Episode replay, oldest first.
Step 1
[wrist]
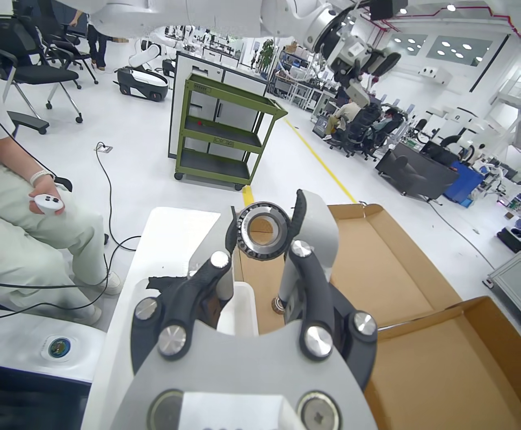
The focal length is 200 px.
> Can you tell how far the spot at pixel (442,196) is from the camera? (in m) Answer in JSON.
{"result_m": 3.19}
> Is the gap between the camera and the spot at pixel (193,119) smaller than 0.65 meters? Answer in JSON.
{"result": false}
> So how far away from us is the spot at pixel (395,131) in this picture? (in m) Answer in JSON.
{"result_m": 3.23}
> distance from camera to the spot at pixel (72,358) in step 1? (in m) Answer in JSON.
{"result_m": 0.42}
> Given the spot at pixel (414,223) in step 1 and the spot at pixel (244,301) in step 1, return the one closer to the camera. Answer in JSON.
{"result": "spot at pixel (244,301) in step 1"}
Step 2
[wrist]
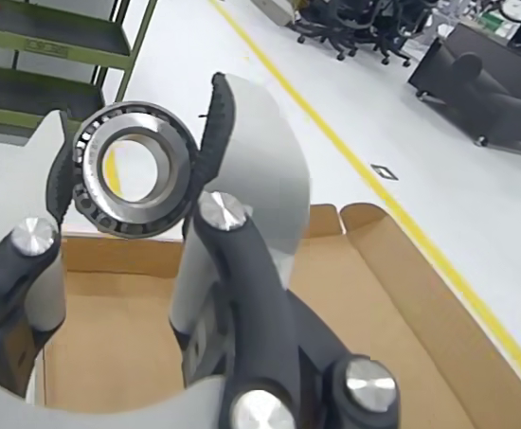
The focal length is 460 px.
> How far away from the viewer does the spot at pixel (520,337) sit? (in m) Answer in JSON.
{"result_m": 1.94}
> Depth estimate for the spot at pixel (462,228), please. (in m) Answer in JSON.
{"result_m": 2.35}
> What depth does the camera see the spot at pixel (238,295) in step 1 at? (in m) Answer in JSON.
{"result_m": 0.37}
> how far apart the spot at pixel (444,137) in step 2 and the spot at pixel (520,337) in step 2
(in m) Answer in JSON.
{"result_m": 1.47}
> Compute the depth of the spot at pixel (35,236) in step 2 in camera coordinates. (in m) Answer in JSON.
{"result_m": 0.08}
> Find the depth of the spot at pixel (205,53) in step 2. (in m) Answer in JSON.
{"result_m": 2.64}
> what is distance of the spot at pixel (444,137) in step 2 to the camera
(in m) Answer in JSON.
{"result_m": 3.10}
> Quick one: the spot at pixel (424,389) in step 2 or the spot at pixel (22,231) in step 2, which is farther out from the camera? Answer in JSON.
{"result": "spot at pixel (424,389) in step 2"}
